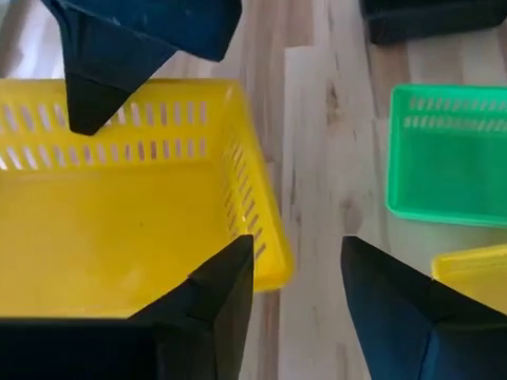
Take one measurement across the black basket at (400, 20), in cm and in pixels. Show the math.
Actual span: about 14.0 cm
Edges: (365, 22), (501, 22)
Span in pixels = 501 - 365 = 136 px
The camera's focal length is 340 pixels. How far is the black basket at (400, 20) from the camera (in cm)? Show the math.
Distance from the camera = focal length * actual span / span in pixels = 340 * 14.0 / 136 = 35.0 cm
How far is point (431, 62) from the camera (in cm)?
35.5
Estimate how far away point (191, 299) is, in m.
0.065
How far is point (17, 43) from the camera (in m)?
0.476
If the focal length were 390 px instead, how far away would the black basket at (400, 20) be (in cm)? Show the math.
Distance from the camera = focal length * actual span / span in pixels = 390 * 14.0 / 136 = 40.1 cm
